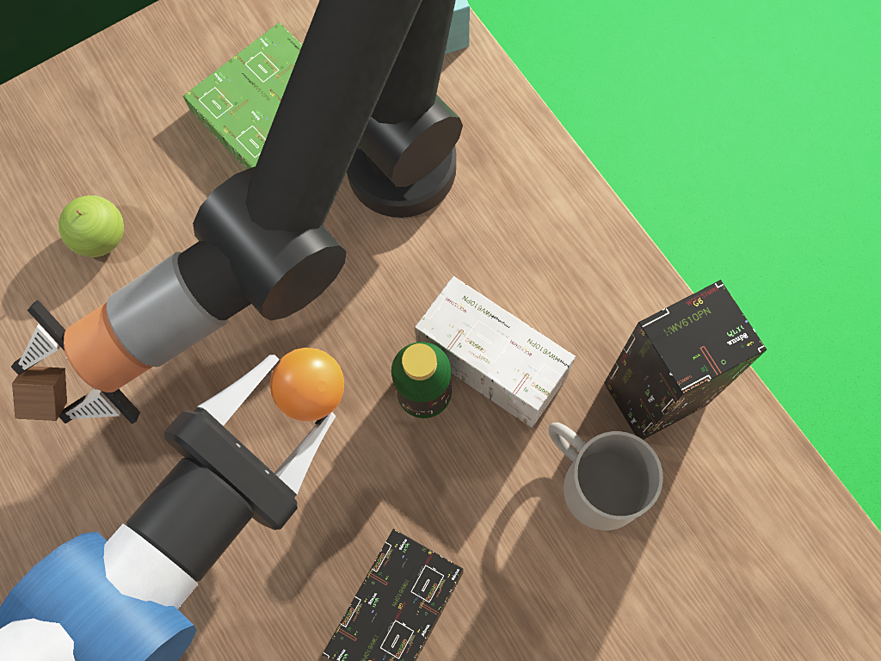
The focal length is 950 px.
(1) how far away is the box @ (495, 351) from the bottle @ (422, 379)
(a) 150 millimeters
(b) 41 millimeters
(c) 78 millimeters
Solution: (c)
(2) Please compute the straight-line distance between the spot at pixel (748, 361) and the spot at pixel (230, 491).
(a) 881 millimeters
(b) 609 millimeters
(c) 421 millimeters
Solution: (c)
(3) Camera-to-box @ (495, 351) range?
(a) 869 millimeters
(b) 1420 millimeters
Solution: (a)
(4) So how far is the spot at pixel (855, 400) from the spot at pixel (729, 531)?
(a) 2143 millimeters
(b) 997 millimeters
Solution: (b)
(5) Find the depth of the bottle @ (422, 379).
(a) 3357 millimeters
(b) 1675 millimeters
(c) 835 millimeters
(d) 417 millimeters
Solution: (c)
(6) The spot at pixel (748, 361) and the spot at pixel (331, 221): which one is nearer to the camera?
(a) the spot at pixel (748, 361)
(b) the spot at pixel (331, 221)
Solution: (a)
